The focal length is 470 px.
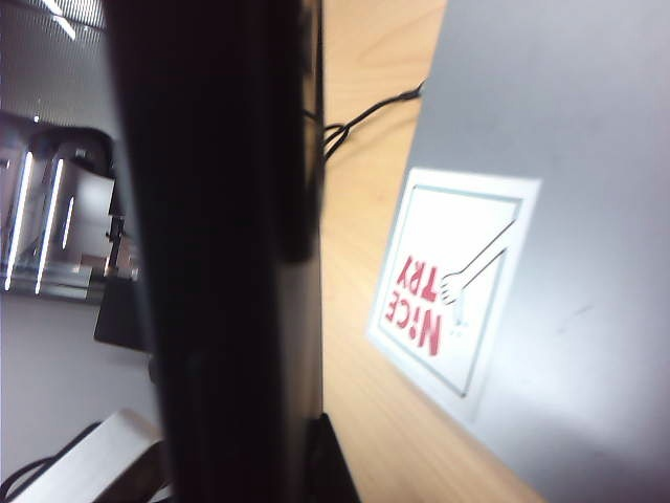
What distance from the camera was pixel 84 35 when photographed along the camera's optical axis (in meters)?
3.93

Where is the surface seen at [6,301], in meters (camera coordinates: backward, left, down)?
(-3.685, 2.580, 0.396)

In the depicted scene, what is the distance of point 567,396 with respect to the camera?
13.9 cm

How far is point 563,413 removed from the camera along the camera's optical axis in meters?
0.14

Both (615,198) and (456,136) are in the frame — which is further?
(456,136)

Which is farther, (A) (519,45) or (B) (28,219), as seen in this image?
(B) (28,219)

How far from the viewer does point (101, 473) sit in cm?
14.9

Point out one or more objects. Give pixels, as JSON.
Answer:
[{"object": "dark slab", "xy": [220, 252]}]

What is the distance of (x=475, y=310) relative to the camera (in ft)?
0.60

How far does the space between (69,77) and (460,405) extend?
479.2cm

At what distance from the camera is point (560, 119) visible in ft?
0.52

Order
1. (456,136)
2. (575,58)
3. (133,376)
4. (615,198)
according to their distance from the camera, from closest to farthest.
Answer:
(615,198), (575,58), (456,136), (133,376)

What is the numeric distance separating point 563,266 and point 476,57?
11.0 centimetres

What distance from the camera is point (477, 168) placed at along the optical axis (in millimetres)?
196

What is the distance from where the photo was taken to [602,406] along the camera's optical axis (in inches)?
5.07

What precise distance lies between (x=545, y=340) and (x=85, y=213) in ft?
17.08

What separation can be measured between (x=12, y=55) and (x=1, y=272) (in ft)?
6.02

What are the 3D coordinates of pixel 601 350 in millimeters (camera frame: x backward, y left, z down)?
(-132, -72, 28)
